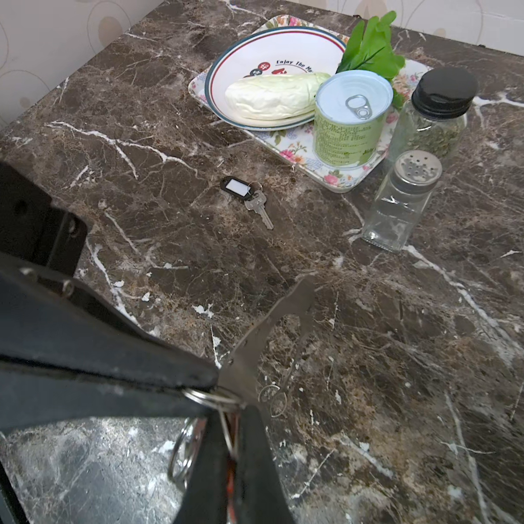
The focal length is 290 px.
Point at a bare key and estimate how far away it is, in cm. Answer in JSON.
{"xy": [253, 204], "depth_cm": 34.5}
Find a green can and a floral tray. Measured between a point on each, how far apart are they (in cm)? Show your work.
Green can: at (355, 95), depth: about 30.2 cm
Floral tray: at (291, 143), depth: about 37.2 cm
Gap in the image plane: about 5.6 cm
Depth gap = 37.2 - 30.2 = 7.0 cm
Distance = sqrt(gap in the image plane^2 + depth gap^2) = sqrt(5.6^2 + 7.0^2) = 9.0 cm
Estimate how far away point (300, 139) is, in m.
0.37
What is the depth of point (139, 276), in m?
0.33
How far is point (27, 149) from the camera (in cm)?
47.2
